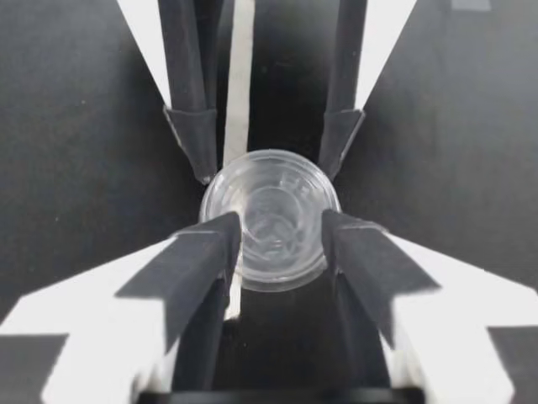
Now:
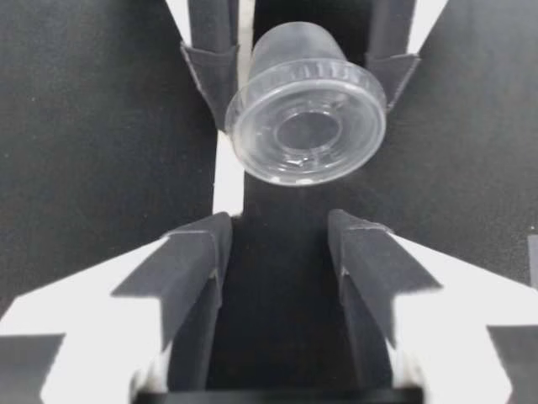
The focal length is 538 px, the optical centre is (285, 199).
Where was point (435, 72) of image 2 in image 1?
[405, 182]
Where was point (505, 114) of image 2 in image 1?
[469, 217]
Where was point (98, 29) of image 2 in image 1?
[113, 154]
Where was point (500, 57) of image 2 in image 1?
[462, 167]
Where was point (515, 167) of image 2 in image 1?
[480, 264]
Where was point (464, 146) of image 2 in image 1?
[434, 247]
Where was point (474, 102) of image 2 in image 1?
[441, 207]
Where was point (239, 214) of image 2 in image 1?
[236, 314]
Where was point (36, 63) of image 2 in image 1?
[59, 185]
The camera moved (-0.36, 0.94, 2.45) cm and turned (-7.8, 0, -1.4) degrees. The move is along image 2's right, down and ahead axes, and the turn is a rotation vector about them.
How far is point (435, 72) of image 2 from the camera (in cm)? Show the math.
Match in image 1: (405, 182)
Lens distortion: small
Without the rotation = (405, 182) rotated by (7.8, 0, 1.4) degrees = (408, 111)
Shift in y = 111 - 72 = 39 px
Pixels from centre = 111 - 199 = -88 px
Depth = (focal length × move down - pixels from centre × move ahead) / shift = (538 × 0.94 - (-88) × 2.45) / 39 = (505.72 - (-215.6)) / 39 = 721.32 / 39 = 18.5 cm
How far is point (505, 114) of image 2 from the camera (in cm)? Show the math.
Match in image 1: (469, 217)
Lens distortion: small
Without the rotation = (469, 217) rotated by (7.8, 0, 1.4) degrees = (470, 148)
Shift in x = 470 - 505 = -35 px
Pixels from centre = 470 - 285 = 185 px
Depth = (focal length × move right - pixels from centre × move ahead) / shift = (538 × (-0.36) - 185 × 2.45) / (-35) = (-193.68 - 453.25) / (-35) = -646.93 / (-35) = 18.5 cm
